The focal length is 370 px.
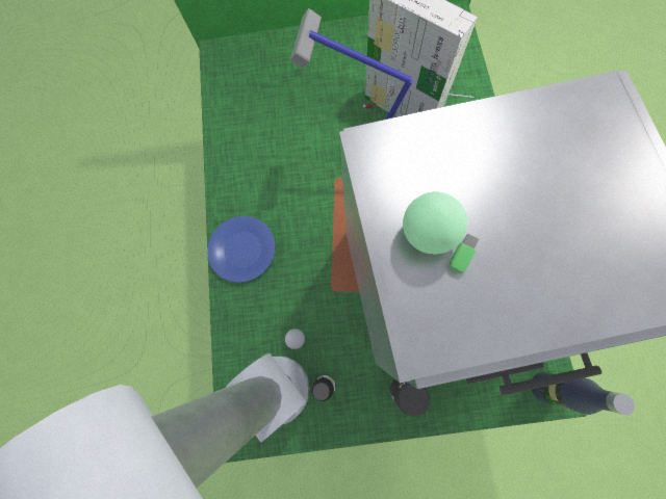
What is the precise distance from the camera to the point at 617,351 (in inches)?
56.07

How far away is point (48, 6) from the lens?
80.11 inches

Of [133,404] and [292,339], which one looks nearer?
[133,404]

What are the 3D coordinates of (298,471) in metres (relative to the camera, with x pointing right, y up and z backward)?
(-0.131, -0.837, -1.377)

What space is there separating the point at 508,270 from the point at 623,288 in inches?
4.77

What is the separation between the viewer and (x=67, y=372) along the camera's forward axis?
1.517 metres

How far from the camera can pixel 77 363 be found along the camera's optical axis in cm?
152.4

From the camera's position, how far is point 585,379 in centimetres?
63.1

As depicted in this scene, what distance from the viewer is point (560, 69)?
175.9 cm

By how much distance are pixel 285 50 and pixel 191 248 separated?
3.145 ft

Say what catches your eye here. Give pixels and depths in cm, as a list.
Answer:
- plug [463,254]: 40.1 cm
- ball [295,339]: 77.7 cm
- jar [410,398]: 65.0 cm

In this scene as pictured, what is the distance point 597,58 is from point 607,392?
185.8 centimetres

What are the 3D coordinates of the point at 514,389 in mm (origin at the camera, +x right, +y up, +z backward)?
(218, -168, -439)

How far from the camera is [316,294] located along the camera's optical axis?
84.1 cm

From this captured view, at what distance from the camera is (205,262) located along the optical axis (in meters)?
1.607

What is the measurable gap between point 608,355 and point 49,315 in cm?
230.9

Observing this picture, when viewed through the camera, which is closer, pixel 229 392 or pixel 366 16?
pixel 229 392

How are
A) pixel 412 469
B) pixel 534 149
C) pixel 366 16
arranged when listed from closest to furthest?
pixel 534 149, pixel 366 16, pixel 412 469
